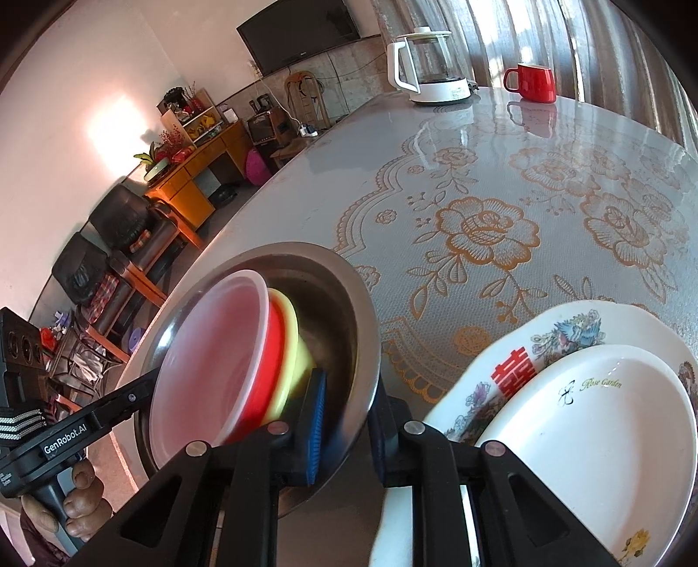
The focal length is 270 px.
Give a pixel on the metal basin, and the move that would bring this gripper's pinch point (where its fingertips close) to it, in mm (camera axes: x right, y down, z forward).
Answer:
[361, 314], offset (7, -32, -13)

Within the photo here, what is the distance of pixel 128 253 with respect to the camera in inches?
73.34

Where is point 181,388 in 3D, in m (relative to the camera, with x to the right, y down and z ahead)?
(-0.103, 0.054, 0.143)

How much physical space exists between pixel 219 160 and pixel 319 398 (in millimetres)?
3115

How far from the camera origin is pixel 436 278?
0.598 ft

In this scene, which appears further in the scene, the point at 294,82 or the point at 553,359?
the point at 294,82

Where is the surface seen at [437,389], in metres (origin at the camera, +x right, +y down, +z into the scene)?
(0.053, 0.048, 0.139)

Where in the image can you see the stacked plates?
(588,418)

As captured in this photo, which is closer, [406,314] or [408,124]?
[406,314]

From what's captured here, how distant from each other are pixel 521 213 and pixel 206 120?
129.02 inches

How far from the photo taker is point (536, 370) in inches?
3.65

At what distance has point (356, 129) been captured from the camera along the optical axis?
0.43m

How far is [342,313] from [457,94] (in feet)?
1.73

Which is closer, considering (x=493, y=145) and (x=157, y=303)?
(x=493, y=145)

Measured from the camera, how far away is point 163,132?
1.91 m

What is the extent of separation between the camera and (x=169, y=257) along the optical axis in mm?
2265

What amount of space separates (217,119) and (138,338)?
94.82 inches

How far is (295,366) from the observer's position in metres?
0.11

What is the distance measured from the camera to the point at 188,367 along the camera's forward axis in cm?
15.3
